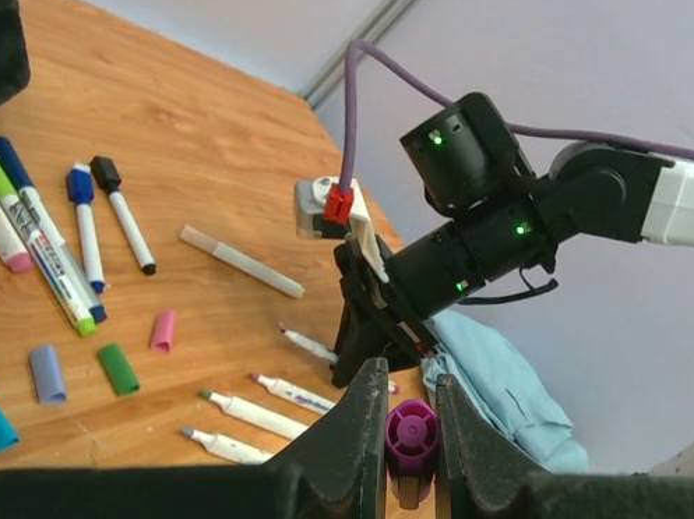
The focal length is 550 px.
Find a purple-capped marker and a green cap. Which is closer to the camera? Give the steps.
Purple-capped marker: pixel (412, 424), depth ≈ 11.4 cm
Green cap: pixel (111, 356), depth ≈ 31.5 cm
Compare the depths: 11.4 < 31.5
Closer: purple-capped marker
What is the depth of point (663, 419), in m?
0.775
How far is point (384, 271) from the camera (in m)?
0.391
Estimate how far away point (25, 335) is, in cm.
29.1
